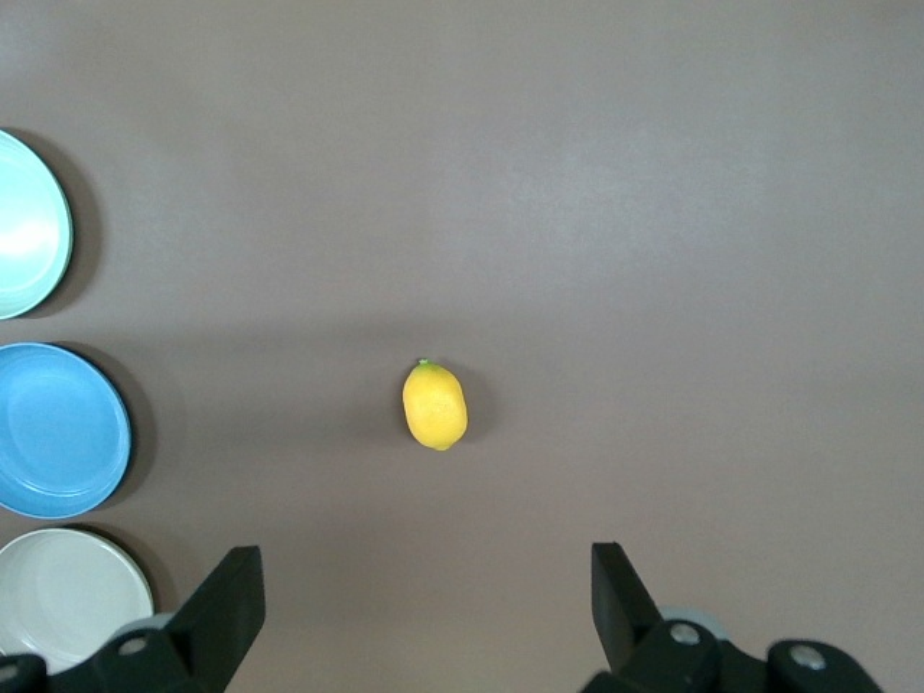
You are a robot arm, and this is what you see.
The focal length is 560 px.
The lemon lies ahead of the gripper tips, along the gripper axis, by 14.5 inches.
